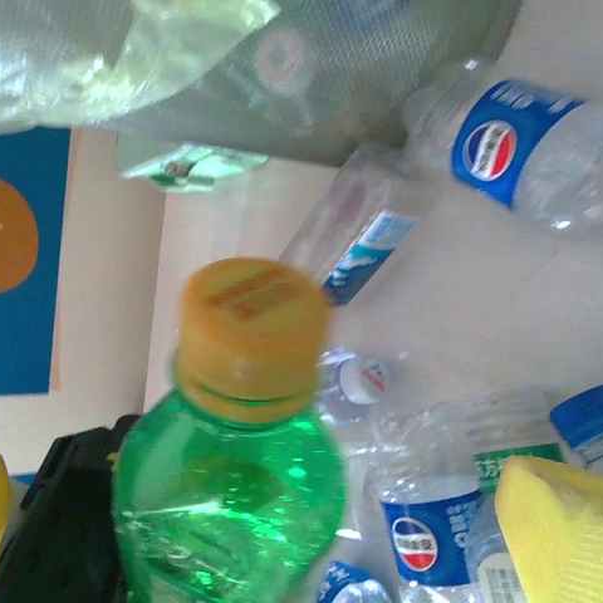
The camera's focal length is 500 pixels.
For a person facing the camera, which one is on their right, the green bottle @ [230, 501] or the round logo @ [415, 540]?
the green bottle

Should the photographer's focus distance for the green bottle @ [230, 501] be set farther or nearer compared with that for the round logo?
nearer

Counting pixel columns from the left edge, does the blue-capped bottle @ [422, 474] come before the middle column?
no

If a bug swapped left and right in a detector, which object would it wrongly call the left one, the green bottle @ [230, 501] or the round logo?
the round logo

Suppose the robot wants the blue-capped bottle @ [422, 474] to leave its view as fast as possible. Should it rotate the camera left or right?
left

